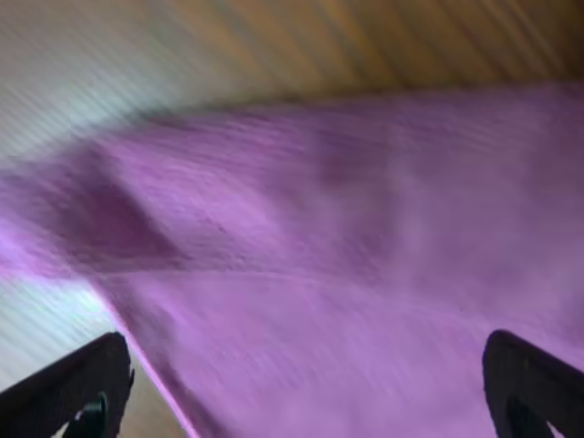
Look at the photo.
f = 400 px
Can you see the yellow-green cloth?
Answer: no
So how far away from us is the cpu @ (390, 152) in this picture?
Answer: not in view
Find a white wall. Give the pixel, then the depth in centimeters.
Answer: can't see any white wall
